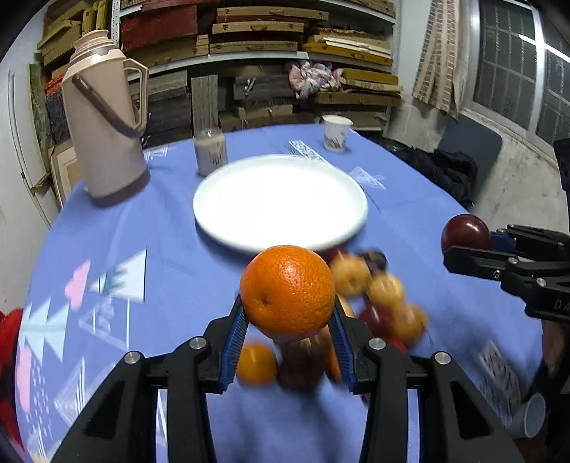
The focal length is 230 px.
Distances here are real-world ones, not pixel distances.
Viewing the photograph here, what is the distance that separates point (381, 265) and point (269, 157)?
0.29 meters

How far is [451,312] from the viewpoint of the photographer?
0.21m

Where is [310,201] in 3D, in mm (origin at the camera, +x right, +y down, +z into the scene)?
(41, -49, 367)

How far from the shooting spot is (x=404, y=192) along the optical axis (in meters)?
0.41

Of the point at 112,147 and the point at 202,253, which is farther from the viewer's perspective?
the point at 112,147

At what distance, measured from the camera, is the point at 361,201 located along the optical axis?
32.5cm

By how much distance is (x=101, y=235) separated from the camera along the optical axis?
0.30m

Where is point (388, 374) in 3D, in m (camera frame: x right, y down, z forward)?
(0.034, 0.046, 0.058)

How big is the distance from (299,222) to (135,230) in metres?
0.27

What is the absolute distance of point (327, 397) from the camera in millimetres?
156

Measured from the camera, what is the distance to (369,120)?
1.45 metres

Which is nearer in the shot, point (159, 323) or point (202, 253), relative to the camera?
point (159, 323)

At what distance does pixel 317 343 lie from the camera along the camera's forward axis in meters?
0.16

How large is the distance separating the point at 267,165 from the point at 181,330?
32.5 cm

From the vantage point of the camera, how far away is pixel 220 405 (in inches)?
5.78

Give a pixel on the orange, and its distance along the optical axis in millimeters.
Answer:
(287,292), 88 millimeters

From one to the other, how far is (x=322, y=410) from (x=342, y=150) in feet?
1.82

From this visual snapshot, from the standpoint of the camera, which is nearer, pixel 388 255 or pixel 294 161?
pixel 388 255
